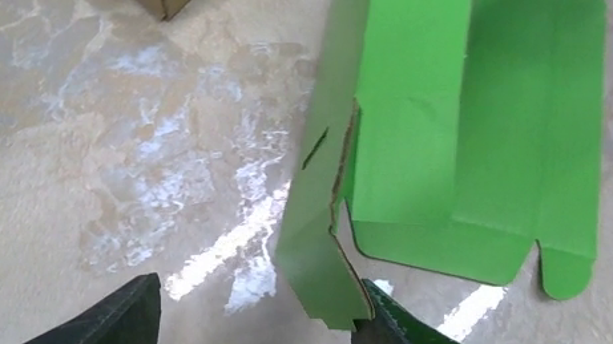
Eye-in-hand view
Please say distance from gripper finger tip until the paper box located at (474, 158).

around 4.6 inches

